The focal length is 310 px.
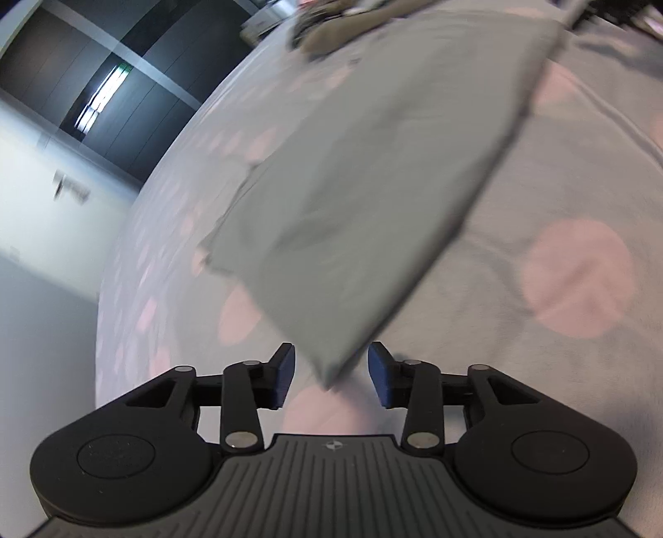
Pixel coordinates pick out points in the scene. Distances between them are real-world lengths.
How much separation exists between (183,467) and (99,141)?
2557mm

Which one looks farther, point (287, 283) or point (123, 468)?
point (287, 283)

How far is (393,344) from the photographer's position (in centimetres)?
18.3

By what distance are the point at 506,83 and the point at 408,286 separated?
8.37 inches

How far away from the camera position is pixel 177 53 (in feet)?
5.383

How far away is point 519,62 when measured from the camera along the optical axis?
0.207 m

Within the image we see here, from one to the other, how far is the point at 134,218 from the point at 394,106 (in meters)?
1.107

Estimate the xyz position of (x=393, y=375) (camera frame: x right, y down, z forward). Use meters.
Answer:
(0.021, 0.034, 0.102)

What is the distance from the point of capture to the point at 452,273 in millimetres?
178

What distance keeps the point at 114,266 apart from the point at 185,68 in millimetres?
1763

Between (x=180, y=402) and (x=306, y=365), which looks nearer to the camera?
(x=180, y=402)

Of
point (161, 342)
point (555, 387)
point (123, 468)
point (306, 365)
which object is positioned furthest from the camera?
point (161, 342)

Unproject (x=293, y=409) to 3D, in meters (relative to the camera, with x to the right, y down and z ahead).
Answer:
(-0.029, 0.094, 0.208)

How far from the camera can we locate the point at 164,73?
1.676m

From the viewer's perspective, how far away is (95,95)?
145.0 centimetres

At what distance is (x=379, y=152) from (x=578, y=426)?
262 mm

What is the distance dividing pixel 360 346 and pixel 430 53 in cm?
34.2

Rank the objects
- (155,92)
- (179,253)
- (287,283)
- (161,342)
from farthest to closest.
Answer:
(155,92)
(179,253)
(161,342)
(287,283)

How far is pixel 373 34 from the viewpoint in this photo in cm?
44.1

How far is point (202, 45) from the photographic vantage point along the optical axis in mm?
1711

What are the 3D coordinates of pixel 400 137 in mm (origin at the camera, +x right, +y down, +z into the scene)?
(60, -127, 257)

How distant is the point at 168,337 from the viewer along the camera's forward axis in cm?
37.9

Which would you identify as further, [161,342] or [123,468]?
[161,342]
